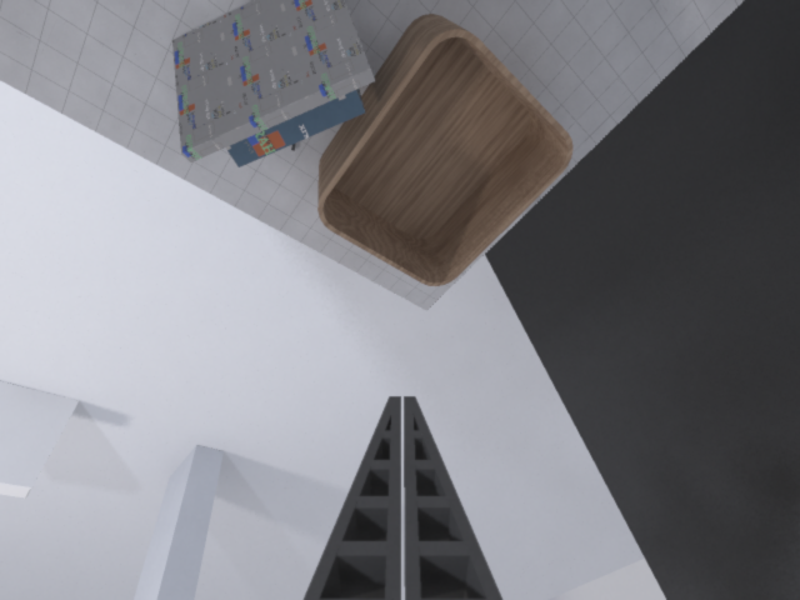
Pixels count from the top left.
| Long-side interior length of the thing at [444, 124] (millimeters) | 195 |
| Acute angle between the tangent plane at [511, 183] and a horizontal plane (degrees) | 90 |
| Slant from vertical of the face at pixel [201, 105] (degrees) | 26 |
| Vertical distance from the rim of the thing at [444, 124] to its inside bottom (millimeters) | 94 |
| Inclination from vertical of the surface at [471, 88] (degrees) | 90 |
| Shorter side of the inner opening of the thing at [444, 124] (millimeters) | 166 |
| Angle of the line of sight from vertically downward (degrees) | 41 |
